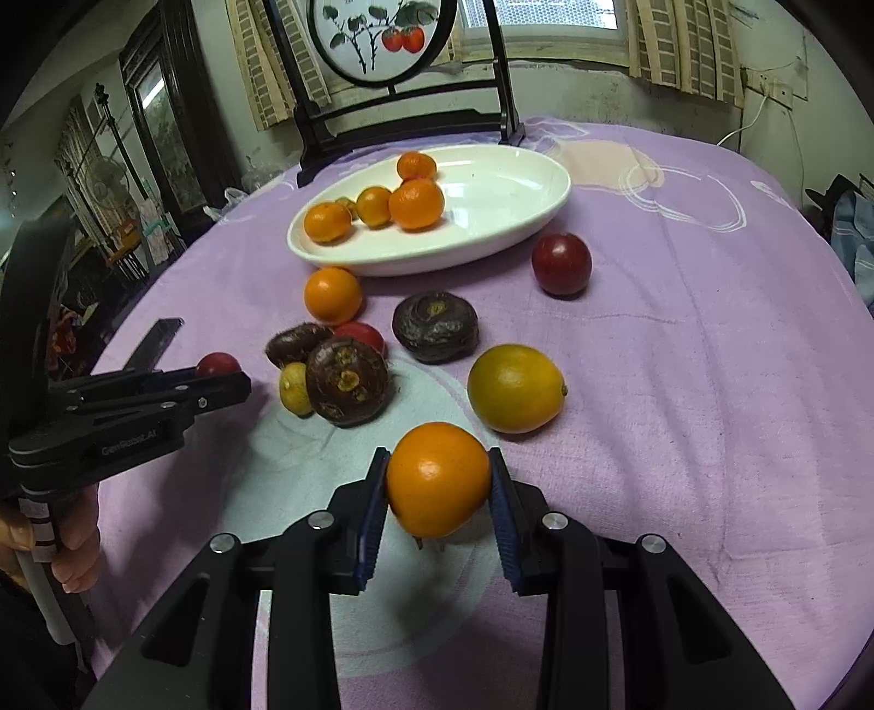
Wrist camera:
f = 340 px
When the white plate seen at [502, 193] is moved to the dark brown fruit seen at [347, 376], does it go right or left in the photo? left
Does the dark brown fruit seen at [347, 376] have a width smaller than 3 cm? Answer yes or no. no
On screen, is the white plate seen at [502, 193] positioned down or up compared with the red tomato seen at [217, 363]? up
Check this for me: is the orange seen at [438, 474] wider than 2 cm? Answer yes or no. yes
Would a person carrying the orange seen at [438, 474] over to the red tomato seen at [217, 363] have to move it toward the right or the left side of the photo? left
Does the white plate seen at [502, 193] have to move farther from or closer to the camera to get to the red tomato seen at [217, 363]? closer
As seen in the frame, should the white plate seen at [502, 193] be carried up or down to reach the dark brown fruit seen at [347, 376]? down
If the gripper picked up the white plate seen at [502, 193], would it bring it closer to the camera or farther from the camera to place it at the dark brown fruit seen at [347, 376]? closer
